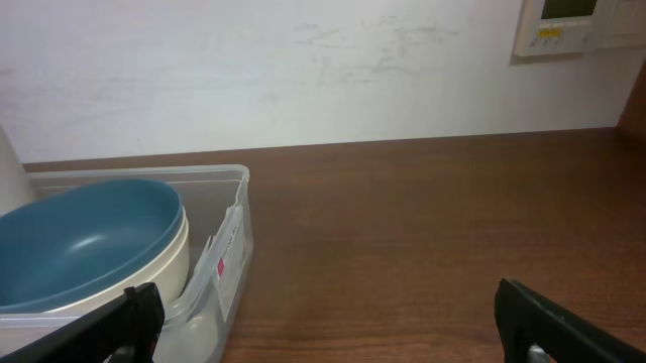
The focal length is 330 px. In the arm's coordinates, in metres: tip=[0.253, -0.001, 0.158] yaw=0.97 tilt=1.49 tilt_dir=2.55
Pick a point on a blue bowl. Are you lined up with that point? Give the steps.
Blue bowl: pixel (82, 237)
Spot straight below the gripper: below the image
Gap right in the image ~ -0.260 m
Gap up in the image ~ 0.200 m
Image right, in the arm's axes = (cos(yaw), sin(yaw)) = (cos(0.97), sin(0.97)) = (0.565, 0.825)
Image up, in the arm's axes = (-sin(yaw), cos(yaw)) = (-0.825, 0.565)
Move = gap right * image right + gap up * image up = -0.260 * (0.565, 0.825) + 0.200 * (-0.825, 0.565) = (-0.312, -0.102) m
New position = tip + move = (0.253, -0.001) + (-0.312, -0.102) = (-0.059, -0.103) m
Length of the move = sqrt((-0.312)**2 + (-0.102)**2) = 0.328 m
Lined up (within 0.02 m)? 0.328 >= 0.02, so no
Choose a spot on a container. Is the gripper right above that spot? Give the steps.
Container: pixel (209, 187)
Spot straight below the gripper: below the image
Gap right in the image ~ -0.122 m
Gap up in the image ~ 0.228 m
Image right, in the arm's axes = (cos(yaw), sin(yaw)) = (cos(0.97), sin(0.97)) = (0.565, 0.825)
Image up, in the arm's axes = (-sin(yaw), cos(yaw)) = (-0.825, 0.565)
Move = gap right * image right + gap up * image up = -0.122 * (0.565, 0.825) + 0.228 * (-0.825, 0.565) = (-0.257, 0.028) m
New position = tip + move = (0.253, -0.001) + (-0.257, 0.028) = (-0.004, 0.027) m
Length of the move = sqrt((-0.257)**2 + 0.028**2) = 0.259 m
Lined up (within 0.02 m)? 0.259 >= 0.02, so no
